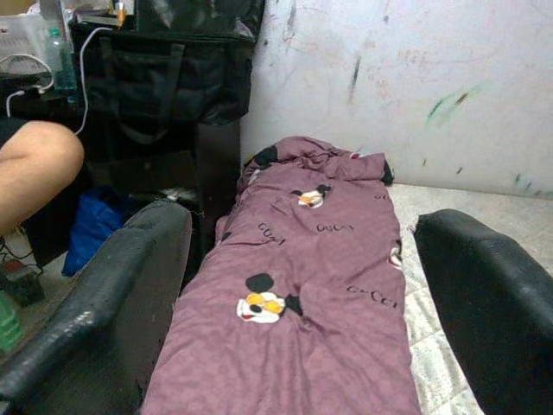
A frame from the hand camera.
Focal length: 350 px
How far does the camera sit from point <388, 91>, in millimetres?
1169 millimetres
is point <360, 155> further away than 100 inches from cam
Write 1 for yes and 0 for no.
0
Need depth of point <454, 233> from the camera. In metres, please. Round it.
0.08 metres
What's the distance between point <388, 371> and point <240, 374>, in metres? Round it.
0.21 metres
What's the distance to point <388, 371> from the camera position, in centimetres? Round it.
51 centimetres
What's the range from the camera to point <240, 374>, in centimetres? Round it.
51 centimetres
